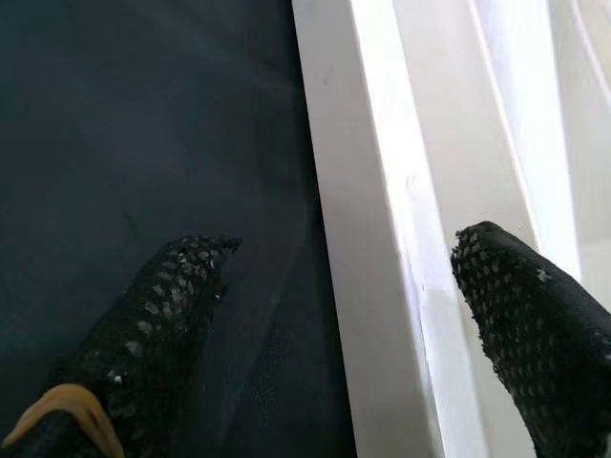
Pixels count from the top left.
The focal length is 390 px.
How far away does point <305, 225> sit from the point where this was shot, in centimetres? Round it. 16 centimetres
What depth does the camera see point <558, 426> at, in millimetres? 64 millimetres
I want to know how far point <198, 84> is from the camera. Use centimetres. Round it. 15 centimetres
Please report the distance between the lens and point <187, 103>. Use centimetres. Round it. 15 centimetres
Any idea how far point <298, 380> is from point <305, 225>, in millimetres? 59 millimetres
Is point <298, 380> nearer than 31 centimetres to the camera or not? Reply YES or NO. YES
